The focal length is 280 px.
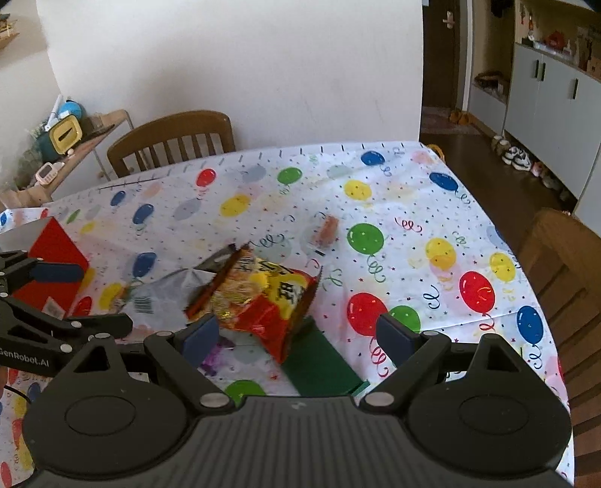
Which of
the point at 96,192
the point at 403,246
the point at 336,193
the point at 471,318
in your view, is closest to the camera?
the point at 471,318

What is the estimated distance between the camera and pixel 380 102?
100.7 cm

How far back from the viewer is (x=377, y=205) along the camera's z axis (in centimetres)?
36.2

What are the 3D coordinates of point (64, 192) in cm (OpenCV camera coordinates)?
(-73.0, -18.3, 64.2)

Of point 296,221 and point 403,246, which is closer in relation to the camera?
point 403,246

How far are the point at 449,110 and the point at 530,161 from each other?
1099mm

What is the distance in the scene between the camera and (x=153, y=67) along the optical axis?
2.780ft

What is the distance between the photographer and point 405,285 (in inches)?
10.73

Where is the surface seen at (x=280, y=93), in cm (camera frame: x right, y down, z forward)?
(-6.7, -62.1, 98.4)

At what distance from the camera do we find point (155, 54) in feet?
2.646

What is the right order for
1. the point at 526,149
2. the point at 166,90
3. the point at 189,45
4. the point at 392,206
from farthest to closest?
the point at 526,149
the point at 166,90
the point at 189,45
the point at 392,206

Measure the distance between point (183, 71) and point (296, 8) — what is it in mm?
499

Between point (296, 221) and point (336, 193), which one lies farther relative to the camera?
point (336, 193)

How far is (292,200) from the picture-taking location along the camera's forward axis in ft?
1.282

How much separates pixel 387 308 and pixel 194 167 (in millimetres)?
437

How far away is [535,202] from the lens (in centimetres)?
136.2

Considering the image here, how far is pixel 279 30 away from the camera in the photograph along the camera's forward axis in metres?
0.794

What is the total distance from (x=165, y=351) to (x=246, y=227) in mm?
297

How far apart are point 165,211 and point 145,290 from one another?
0.201m

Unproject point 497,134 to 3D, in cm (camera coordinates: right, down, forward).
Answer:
(174.8, -101.9, 183.5)

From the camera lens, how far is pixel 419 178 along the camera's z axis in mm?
391

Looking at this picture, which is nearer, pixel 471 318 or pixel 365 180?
pixel 471 318

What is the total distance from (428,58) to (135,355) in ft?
9.610
